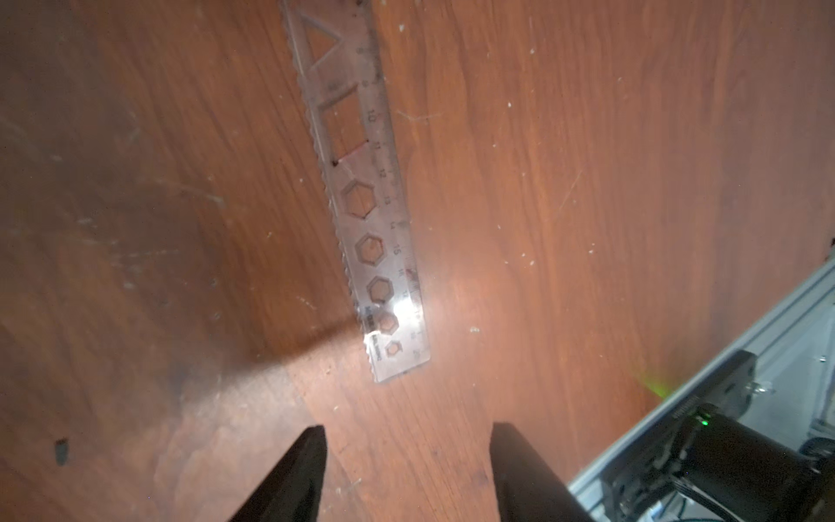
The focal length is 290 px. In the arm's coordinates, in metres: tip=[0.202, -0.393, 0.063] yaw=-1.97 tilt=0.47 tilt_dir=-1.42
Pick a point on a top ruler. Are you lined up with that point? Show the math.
Top ruler: at (361, 176)
Where the gripper would land: (371, 360)
Gap right in the picture ≈ -0.003 m
Gap up in the picture ≈ 0.078 m
Picture right, in the arm's axes = (cos(yaw), sin(yaw)) = (cos(-1.97), sin(-1.97)) = (-0.389, -0.921)
Picture up, in the arm's axes = (-sin(yaw), cos(yaw)) = (0.921, -0.389)
Move = gap right * picture right + gap up * picture up = -0.003 * (-0.389, -0.921) + 0.078 * (0.921, -0.389) = (0.073, -0.028) m
Target = tip + move = (0.202, -0.393) + (0.073, -0.028) = (0.275, -0.421) m
Distance to move = sqrt(0.073^2 + (-0.028)^2) = 0.078 m
Lined up (within 0.02 m)? 0.078 >= 0.02, so no
